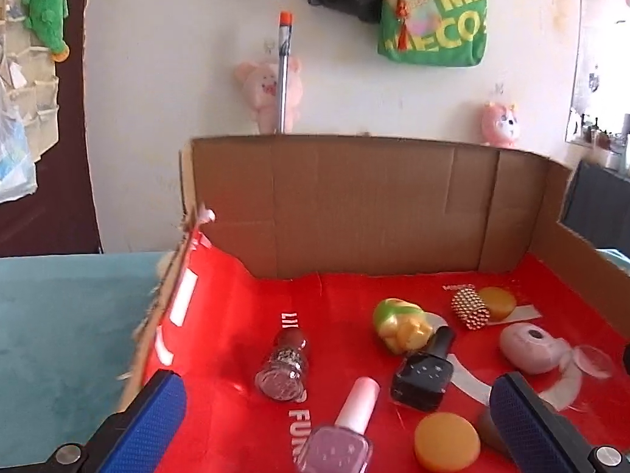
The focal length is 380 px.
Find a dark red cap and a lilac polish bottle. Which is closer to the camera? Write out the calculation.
Dark red cap: at (285, 367), depth ≈ 22.0 cm
Lilac polish bottle: at (336, 455), depth ≈ 17.3 cm
Compare the depths: 17.3 < 22.0
Closer: lilac polish bottle
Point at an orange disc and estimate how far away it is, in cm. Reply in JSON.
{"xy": [447, 443], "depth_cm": 18.2}
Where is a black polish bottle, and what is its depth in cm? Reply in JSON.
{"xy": [425, 373], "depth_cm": 22.4}
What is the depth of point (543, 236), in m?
0.36
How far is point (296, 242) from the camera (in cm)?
34.0
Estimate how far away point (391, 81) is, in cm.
105.6
